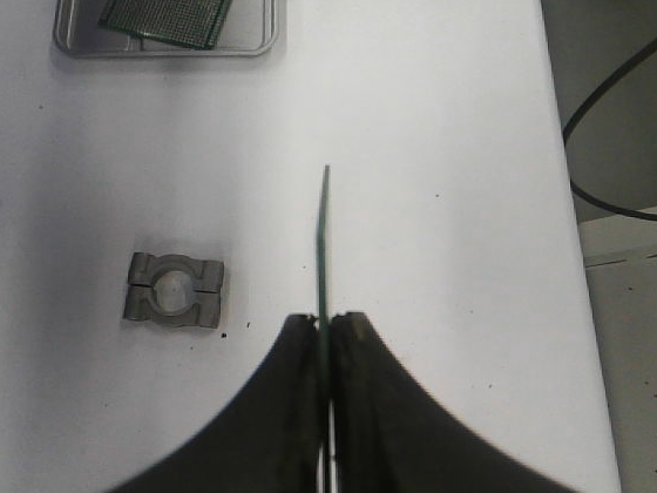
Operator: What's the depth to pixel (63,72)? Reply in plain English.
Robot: Pixel (63,72) has a depth from the camera of 37.0 centimeters.
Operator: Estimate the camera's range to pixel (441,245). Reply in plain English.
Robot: The image puts pixel (441,245) at a depth of 34.2 centimeters.
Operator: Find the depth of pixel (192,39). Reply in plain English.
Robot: The camera is separated from pixel (192,39) by 37.2 centimeters.
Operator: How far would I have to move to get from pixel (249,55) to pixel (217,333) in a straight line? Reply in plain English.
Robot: A straight line from pixel (249,55) to pixel (217,333) would be 17.9 centimeters long.
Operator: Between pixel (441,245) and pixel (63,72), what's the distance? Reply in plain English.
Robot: From pixel (441,245) to pixel (63,72) it is 26.5 centimeters.
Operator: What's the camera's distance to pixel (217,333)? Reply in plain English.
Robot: The camera is separated from pixel (217,333) by 32.8 centimeters.
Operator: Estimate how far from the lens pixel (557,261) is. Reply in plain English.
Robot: The z-distance from the camera to pixel (557,261) is 34.0 centimeters.
